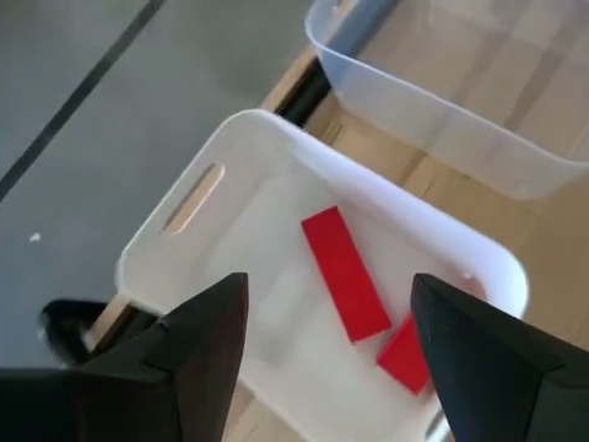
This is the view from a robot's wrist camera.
### Which one is more distant from the lens: pixel <219, 76> or pixel <207, 377>?
(A) pixel <207, 377>
(B) pixel <219, 76>
(B)

### Based on this photo, what's the distance between pixel <219, 76> and pixel <199, 421>?
(A) 294.3 centimeters
(B) 144.2 centimeters
(C) 600.7 centimeters
(B)

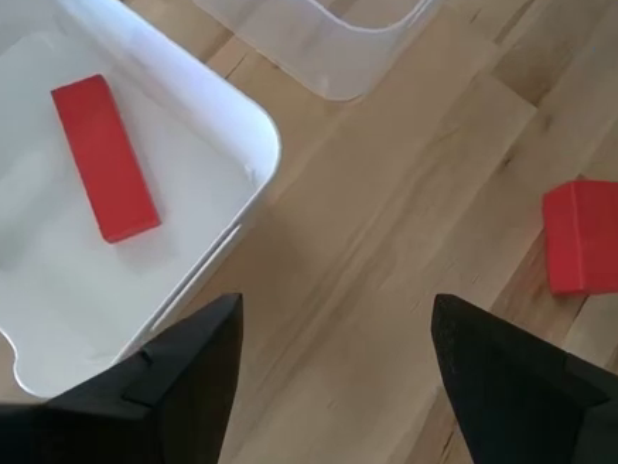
### Which one is more distant from the lens: pixel <286, 44> or pixel <519, 382>?
(A) pixel <286, 44>
(B) pixel <519, 382>
(A)

### Based on this photo, what's the distance between pixel <521, 51> and pixel <519, 382>?
(A) 16.2 centimeters
(B) 28.8 centimeters
(C) 5.1 centimeters
(D) 9.1 centimeters
(B)

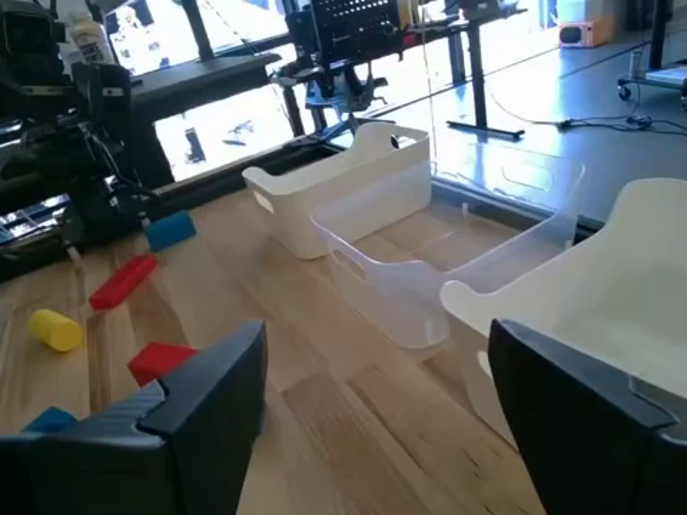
### Which one is more distant from the lens: pixel <473, 192> or pixel <79, 128>?
(A) pixel <473, 192>
(B) pixel <79, 128>
(B)

### Based on this photo, what's the distance between pixel <601, 316> and pixel <394, 55>?
(A) 115.7 centimeters
(B) 55.0 centimeters
(C) 511.3 centimeters
(D) 243.2 centimeters
(D)

